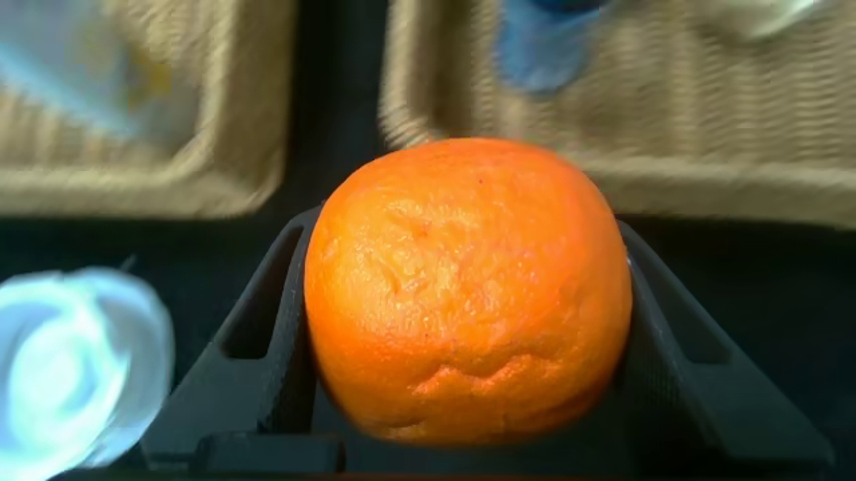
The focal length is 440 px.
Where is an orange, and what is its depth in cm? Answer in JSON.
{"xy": [468, 273], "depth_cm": 7.1}
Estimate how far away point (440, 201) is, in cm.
7.7
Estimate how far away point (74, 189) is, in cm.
18.5
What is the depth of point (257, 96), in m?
0.21
